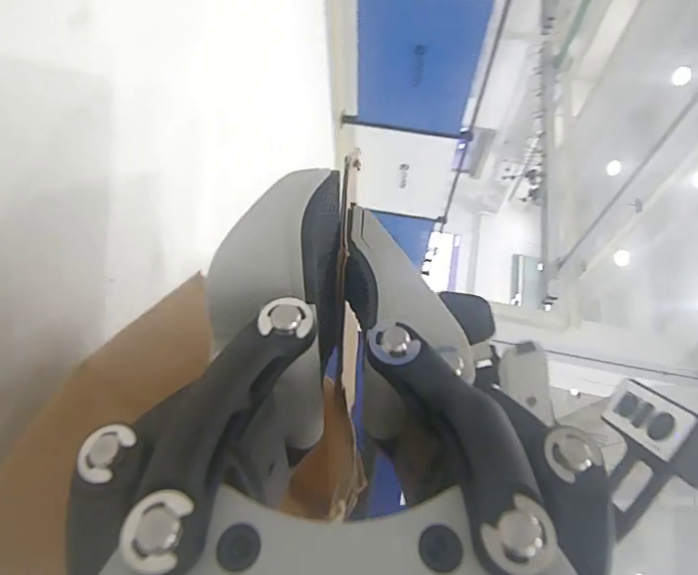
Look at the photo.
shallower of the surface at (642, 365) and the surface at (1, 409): The surface at (1, 409)
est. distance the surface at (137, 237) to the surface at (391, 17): 341.7 centimeters
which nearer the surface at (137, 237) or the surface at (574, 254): The surface at (137, 237)
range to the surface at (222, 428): 7.9 centimeters
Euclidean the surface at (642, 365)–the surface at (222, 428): 635.9 centimeters
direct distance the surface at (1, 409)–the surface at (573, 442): 17.2 centimeters
